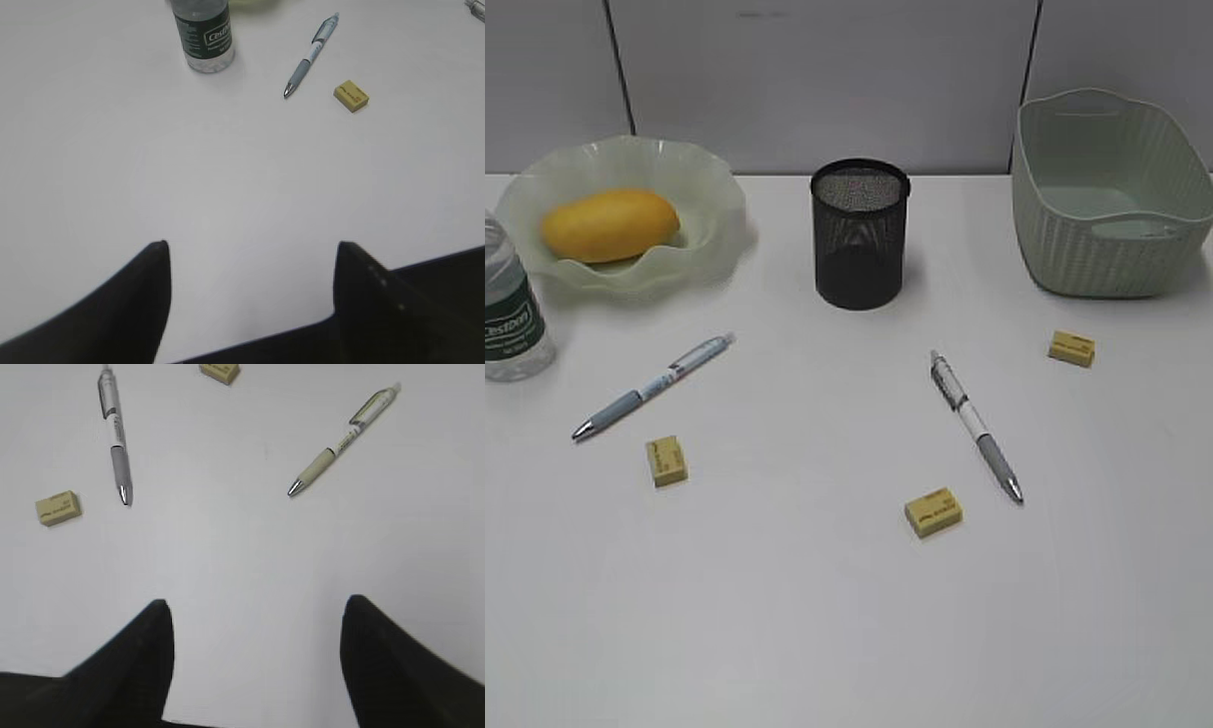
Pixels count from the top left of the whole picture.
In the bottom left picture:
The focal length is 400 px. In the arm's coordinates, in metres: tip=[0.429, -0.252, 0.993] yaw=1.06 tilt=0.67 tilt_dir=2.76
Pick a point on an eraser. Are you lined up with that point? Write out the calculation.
Eraser: at (58, 507)
Going straight down, the gripper lands at: (279, 635)
Gap right in the image ≈ -0.188 m
Gap up in the image ≈ 0.111 m
Image right, in the arm's axes = (cos(yaw), sin(yaw)) = (cos(1.06), sin(1.06)) = (0.489, 0.872)
Image up, in the arm's axes = (-sin(yaw), cos(yaw)) = (-0.872, 0.489)
Move = gap right · image right + gap up · image up = -0.188 · (0.489, 0.872) + 0.111 · (-0.872, 0.489) = (-0.189, -0.110) m
Goal = tip + move = (0.429, -0.252) + (-0.189, -0.110) = (0.240, -0.362) m
Length of the move = √((-0.189)² + (-0.110)²) = 0.219 m
Lined up (within 0.02 m)? 0.219 ≥ 0.02, so no
